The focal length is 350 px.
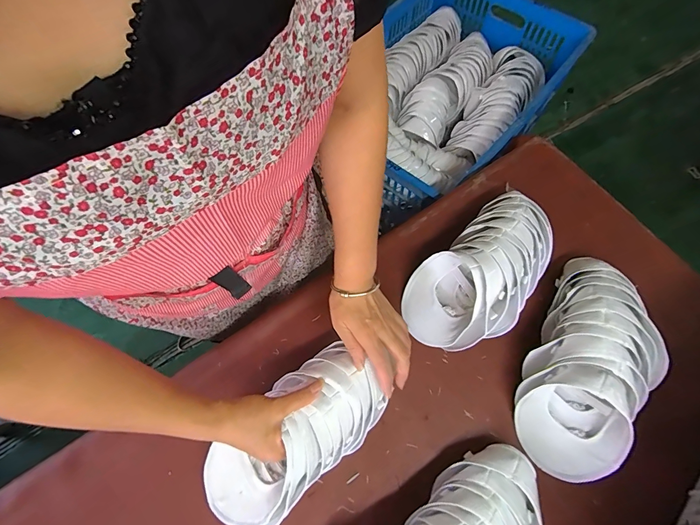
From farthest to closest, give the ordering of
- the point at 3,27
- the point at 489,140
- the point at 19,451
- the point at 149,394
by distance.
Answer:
the point at 19,451
the point at 489,140
the point at 149,394
the point at 3,27

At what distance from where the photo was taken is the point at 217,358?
0.574 m

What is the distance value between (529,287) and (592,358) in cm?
11.6

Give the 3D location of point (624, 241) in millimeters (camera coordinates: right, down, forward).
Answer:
(502, -39, 647)

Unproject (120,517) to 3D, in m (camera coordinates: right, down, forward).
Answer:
(-0.324, 0.360, 0.499)

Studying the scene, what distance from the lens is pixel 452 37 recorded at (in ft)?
3.497

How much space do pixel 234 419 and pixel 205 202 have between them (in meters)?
0.300

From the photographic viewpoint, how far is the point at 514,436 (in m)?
0.523

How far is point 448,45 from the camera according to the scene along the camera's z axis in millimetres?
1053

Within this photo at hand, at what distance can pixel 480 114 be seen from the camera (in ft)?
3.042

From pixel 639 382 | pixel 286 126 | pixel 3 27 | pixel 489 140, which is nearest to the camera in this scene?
pixel 3 27

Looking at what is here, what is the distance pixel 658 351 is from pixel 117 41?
0.632 m

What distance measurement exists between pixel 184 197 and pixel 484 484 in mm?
471

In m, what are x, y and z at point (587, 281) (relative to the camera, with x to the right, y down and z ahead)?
(0.360, 0.029, 0.535)

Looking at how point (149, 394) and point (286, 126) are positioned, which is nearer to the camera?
point (286, 126)

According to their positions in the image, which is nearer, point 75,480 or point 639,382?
point 639,382

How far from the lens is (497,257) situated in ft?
1.663

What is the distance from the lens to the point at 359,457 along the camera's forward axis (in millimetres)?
519

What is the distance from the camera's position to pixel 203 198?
20.3cm

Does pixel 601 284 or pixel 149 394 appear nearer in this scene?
pixel 149 394

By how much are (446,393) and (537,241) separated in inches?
10.71

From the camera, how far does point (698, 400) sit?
563mm

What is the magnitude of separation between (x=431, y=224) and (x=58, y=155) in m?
0.576
